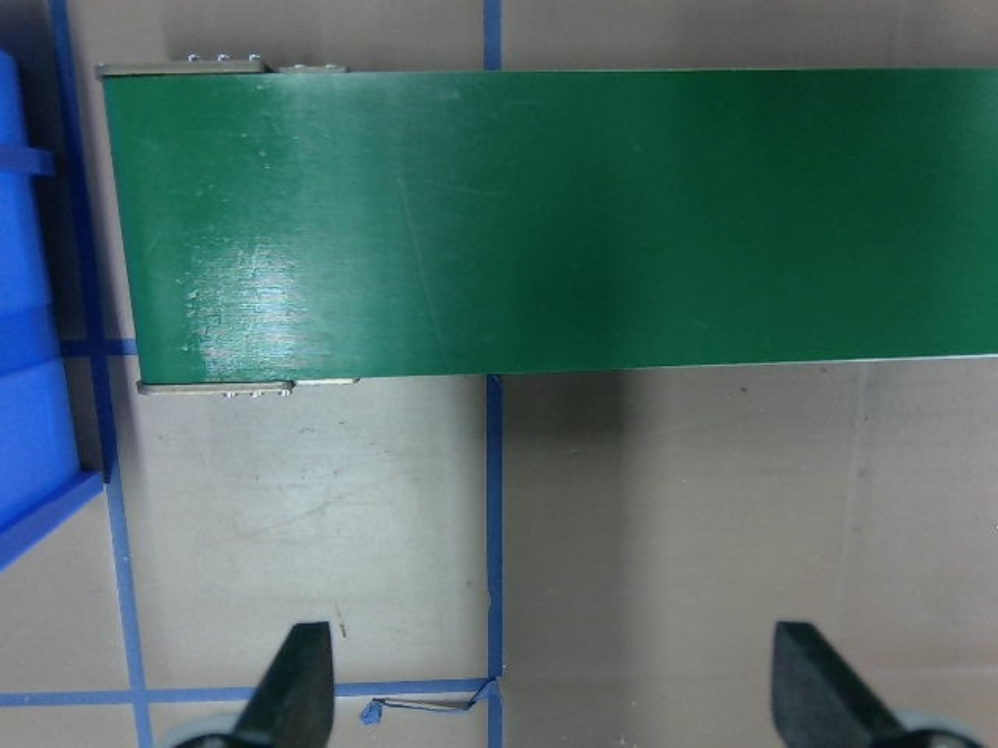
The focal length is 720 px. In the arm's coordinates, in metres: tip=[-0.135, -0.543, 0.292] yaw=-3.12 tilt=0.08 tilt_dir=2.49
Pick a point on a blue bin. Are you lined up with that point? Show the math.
Blue bin: at (42, 483)
Spot straight below the gripper: (497, 392)
Gap right in the image ≈ -0.259 m
Gap up in the image ≈ -0.035 m
Image right, in the arm's axes = (cos(yaw), sin(yaw)) = (cos(-3.12), sin(-3.12)) = (-1.000, -0.022)
Image up, in the arm's axes = (-sin(yaw), cos(yaw)) = (0.022, -1.000)
Move = gap right × image right + gap up × image up = -0.259 × (-1.000, -0.022) + (-0.035) × (0.022, -1.000) = (0.258, 0.041) m
Goal = tip + move = (-0.135, -0.543) + (0.258, 0.041) = (0.123, -0.502) m
Length of the move = √(0.258² + 0.041²) = 0.261 m
Lined up (within 0.02 m)? 0.261 ≥ 0.02, so no
